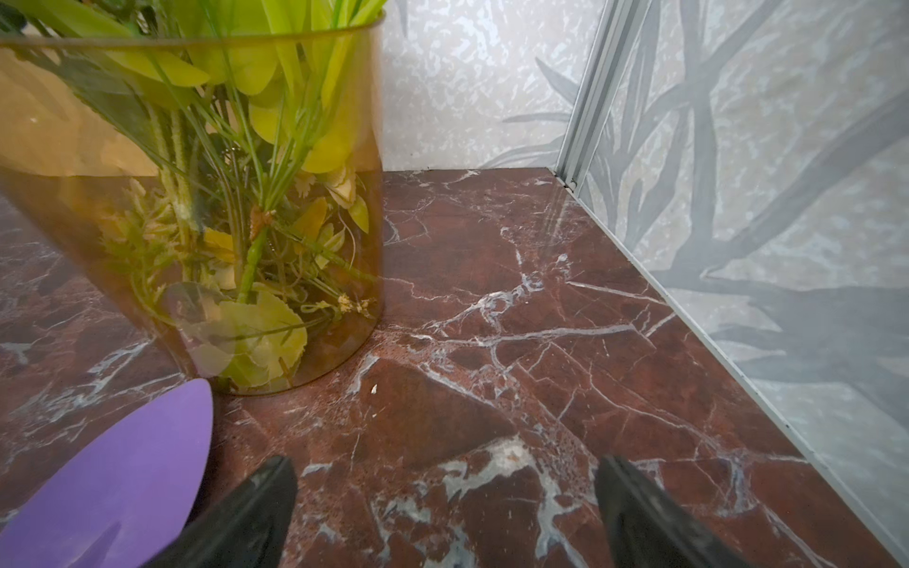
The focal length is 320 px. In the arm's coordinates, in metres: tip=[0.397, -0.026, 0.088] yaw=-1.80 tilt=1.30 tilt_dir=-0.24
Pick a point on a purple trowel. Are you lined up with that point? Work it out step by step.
Purple trowel: pixel (109, 511)
Where the gripper would land if lowered vertically: (436, 541)
Gap right in the picture ≈ -0.152 m
Gap up in the picture ≈ 0.006 m
Picture right, in the arm's axes = (cos(yaw), sin(yaw)) = (cos(-1.80), sin(-1.80)) = (-0.227, -0.974)
Picture up, in the arm's axes = (-sin(yaw), cos(yaw)) = (0.974, -0.227)
Move = gap right * picture right + gap up * picture up = -0.152 * (-0.227, -0.974) + 0.006 * (0.974, -0.227) = (0.040, 0.147) m
New position = tip + move = (0.397, -0.026) + (0.040, 0.147) = (0.437, 0.121) m
Length of the move = sqrt(0.040^2 + 0.147^2) = 0.152 m
Lined up (within 0.02 m)? 0.152 >= 0.02, so no
